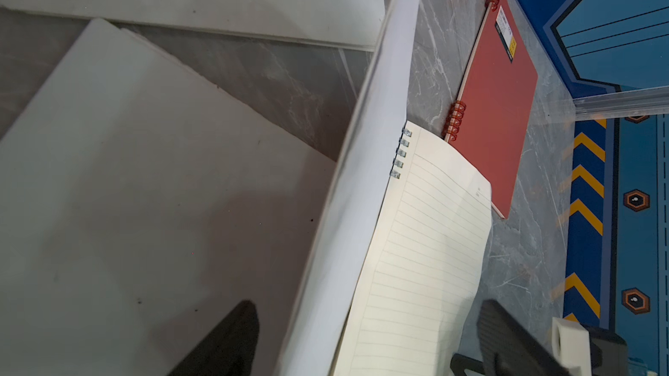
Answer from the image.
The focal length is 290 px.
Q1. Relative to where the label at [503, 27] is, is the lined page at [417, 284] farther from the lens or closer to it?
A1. Closer

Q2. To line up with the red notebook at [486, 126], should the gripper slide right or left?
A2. Right

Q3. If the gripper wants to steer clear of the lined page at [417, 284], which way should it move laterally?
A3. Left

